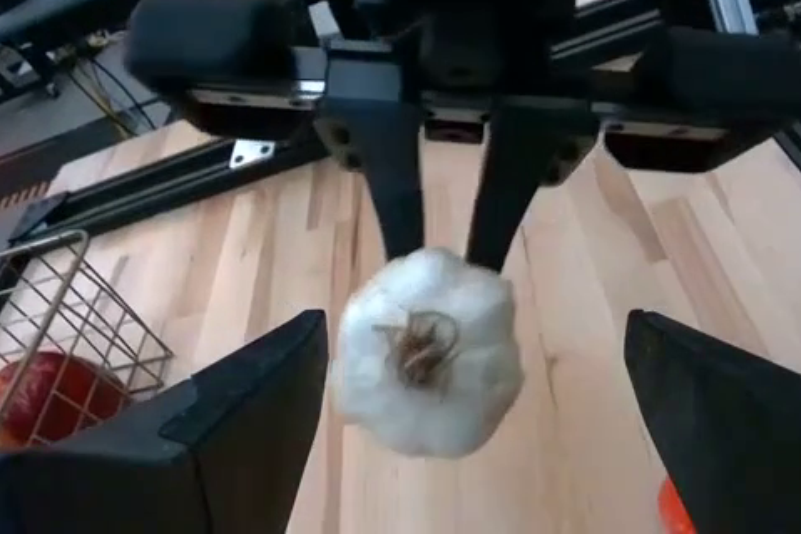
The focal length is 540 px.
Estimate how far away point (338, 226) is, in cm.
46.3
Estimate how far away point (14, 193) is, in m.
2.837
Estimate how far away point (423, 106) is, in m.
0.165
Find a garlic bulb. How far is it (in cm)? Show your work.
Pixel: (427, 365)
Edge pixels: (385, 445), (474, 266)
Span in pixels = √((474 - 385)² + (445 - 266)²) = 200 px
Actual span ≈ 4.3 cm
Distance from the camera = focal length · actual span / span in pixels = 540 · 4.3 / 200 = 11.6 cm
